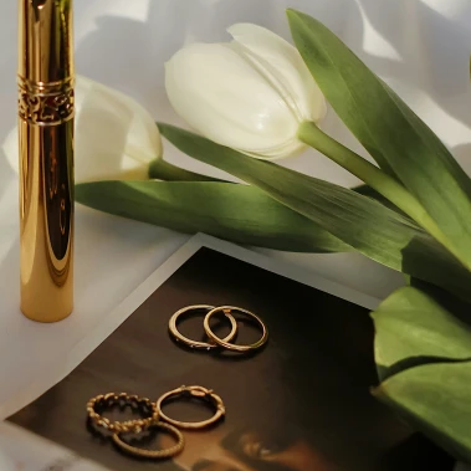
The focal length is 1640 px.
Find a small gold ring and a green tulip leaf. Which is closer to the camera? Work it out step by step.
Small gold ring: at (152, 452), depth: about 48.5 cm
Green tulip leaf: at (210, 213), depth: about 55.1 cm
Depths: 48.5 < 55.1
Answer: small gold ring
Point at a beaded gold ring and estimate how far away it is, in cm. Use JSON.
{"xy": [122, 403], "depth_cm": 50.5}
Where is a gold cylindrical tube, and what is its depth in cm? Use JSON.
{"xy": [44, 131], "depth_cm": 50.8}
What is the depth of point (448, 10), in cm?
63.3
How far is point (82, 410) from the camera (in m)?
0.501
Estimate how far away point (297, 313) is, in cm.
54.9
